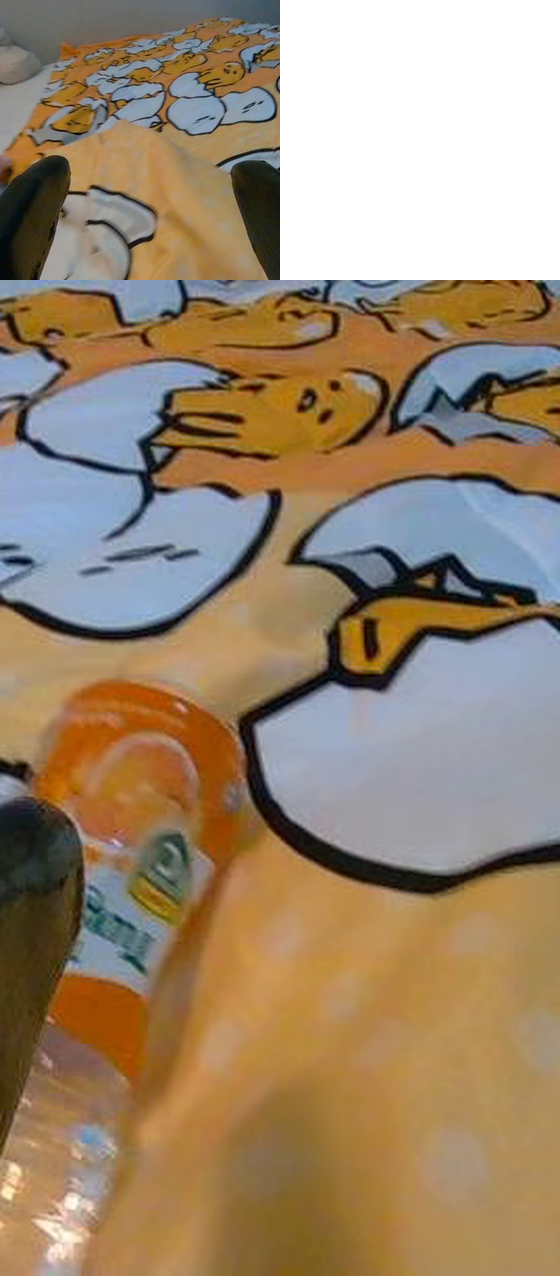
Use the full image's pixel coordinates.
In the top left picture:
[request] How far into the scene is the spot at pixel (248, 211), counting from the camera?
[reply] Approximately 9.2 centimeters.
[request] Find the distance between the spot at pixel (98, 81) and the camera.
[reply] The spot at pixel (98, 81) sits about 83.4 centimeters away.
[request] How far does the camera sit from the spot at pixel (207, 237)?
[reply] That's 21.8 centimeters.
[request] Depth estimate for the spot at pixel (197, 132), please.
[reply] Around 45.6 centimeters.
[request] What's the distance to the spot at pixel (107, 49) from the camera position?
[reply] Roughly 118.6 centimeters from the viewpoint.
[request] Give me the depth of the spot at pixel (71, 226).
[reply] The camera is 33.1 centimeters from the spot at pixel (71, 226).
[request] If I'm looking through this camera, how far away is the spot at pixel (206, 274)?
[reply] The spot at pixel (206, 274) sits about 21.2 centimeters away.
